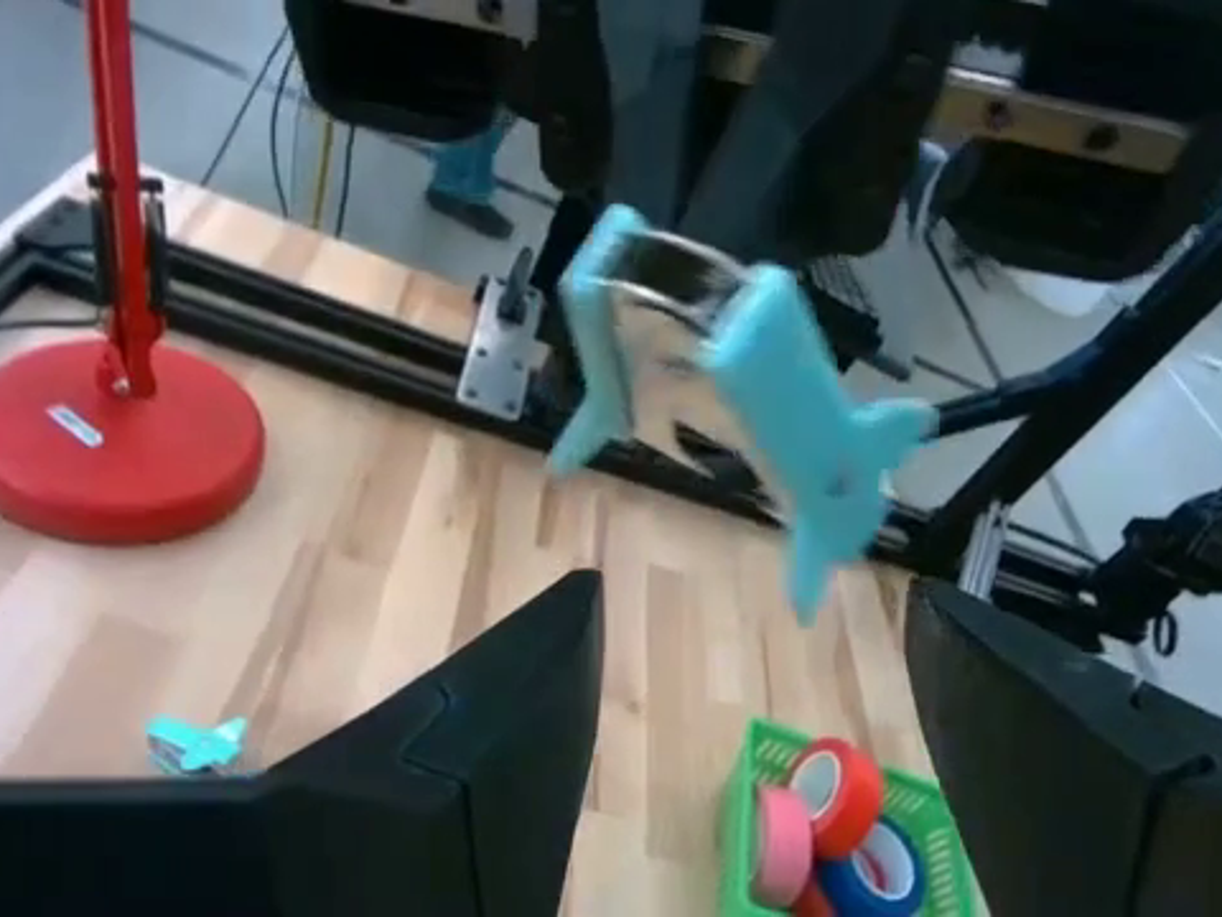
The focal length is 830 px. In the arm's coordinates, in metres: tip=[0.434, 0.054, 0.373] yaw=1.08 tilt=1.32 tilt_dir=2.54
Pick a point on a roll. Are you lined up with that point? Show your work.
Roll: at (836, 778)
Spot straight below the gripper: (757, 612)
Offset right in the picture ≈ 0.206 m
Offset up in the picture ≈ 0.203 m, ignoring height (the point only appears below the landing spot because of the viewpoint)
Picture right, in the arm's axes = (cos(yaw), sin(yaw)) = (cos(1.08), sin(1.08)) = (0.471, 0.882)
Picture up, in the arm's axes = (-sin(yaw), cos(yaw)) = (-0.882, 0.471)
Move = offset right × picture right + offset up × picture up = 0.206 × (0.471, 0.882) + 0.203 × (-0.882, 0.471) = (-0.082, 0.277) m
Goal = tip + move = (0.434, 0.054) + (-0.082, 0.277) = (0.352, 0.331) m
Distance to move = √((-0.082)² + 0.277²) = 0.289 m
Lined up (within 0.02 m)? 0.289 ≥ 0.02, so no
